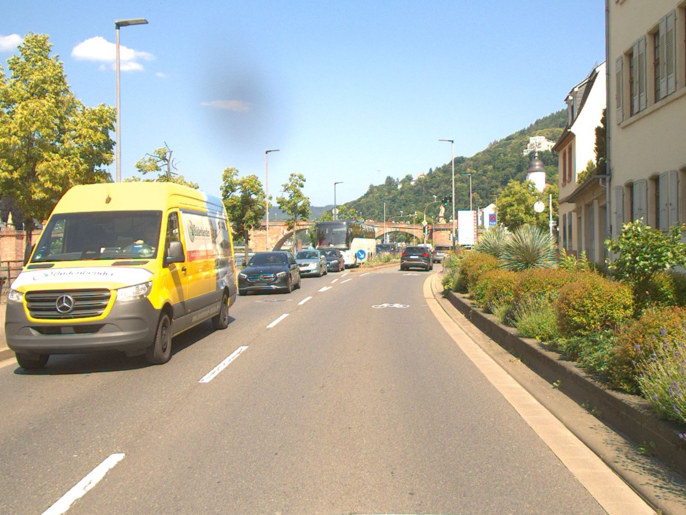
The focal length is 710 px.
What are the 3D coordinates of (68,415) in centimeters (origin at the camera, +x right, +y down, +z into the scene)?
(-269, 147, 709)

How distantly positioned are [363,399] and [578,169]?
32.1 meters

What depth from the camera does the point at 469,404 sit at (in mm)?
6864

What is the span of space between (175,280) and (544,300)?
536 centimetres

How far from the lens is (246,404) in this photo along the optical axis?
282 inches

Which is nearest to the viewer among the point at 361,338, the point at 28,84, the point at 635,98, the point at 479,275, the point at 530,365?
the point at 530,365

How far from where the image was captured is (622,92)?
70.9 feet

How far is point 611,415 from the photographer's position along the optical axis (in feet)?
19.6

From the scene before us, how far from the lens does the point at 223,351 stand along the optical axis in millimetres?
11103

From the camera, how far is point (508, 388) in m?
7.70

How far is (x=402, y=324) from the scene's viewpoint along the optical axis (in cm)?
1465

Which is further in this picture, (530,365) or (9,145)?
(9,145)

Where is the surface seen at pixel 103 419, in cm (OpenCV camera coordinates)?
(-228, 147, 689)

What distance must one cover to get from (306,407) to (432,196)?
209ft

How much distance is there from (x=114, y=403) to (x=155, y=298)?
2.34 meters

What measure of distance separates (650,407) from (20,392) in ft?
22.7

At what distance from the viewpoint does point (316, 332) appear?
43.9 ft

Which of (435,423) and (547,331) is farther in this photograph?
(547,331)

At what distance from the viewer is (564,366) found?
7.42m

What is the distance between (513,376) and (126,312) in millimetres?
4955

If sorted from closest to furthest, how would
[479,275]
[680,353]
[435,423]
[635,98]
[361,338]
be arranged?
[680,353], [435,423], [361,338], [479,275], [635,98]

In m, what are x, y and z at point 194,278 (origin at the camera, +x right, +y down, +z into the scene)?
(-2.41, 0.32, 11.69)

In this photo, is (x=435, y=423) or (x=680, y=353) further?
(x=435, y=423)
